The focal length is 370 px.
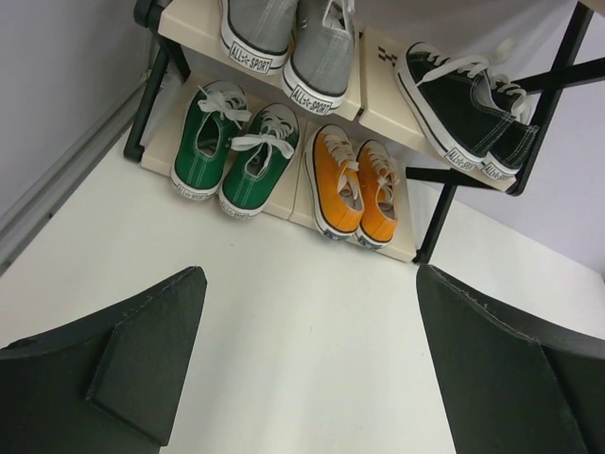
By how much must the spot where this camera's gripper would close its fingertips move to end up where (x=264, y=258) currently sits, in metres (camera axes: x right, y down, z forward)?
(-0.063, 0.026, 0.384)

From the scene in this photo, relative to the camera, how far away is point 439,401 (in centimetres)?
51.9

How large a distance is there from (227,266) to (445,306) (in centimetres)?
41.3

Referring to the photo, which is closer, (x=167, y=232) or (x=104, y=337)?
(x=104, y=337)

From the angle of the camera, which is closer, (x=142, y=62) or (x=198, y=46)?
(x=198, y=46)

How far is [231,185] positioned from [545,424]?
0.46m

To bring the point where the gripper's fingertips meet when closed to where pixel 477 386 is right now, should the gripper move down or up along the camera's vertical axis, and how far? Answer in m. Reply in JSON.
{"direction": "down", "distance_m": 0.022}

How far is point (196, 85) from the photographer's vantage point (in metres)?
0.64

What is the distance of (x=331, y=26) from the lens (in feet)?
1.23

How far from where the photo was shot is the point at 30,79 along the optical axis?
38.0 cm

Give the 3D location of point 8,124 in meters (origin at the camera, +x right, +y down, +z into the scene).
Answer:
(-0.307, -0.106, 0.375)

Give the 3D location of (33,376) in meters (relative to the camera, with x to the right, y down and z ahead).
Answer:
(-0.044, 0.024, 0.059)

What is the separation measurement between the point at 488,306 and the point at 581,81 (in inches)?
19.63

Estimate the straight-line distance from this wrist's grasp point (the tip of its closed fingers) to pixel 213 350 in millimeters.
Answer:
327

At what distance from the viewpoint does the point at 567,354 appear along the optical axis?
0.06m

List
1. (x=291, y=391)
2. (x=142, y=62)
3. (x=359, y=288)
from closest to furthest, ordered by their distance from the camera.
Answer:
(x=291, y=391) < (x=359, y=288) < (x=142, y=62)

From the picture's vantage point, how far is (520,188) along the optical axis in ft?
1.64

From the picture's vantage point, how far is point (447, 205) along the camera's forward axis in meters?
0.65

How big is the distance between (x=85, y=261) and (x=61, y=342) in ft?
1.35

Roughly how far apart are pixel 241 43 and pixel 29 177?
0.31 meters

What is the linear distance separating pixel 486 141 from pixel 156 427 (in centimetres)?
40.0

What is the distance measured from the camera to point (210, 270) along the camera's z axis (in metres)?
0.49

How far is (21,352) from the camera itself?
0.212 feet

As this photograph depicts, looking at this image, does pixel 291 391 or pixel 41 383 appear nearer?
pixel 41 383

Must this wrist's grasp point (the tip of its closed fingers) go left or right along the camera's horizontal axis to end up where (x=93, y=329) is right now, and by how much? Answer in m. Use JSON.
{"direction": "left", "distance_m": 0.050}

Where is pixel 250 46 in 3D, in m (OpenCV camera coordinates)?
(-0.052, -0.168, 0.341)

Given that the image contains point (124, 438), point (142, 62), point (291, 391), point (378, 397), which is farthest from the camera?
point (142, 62)
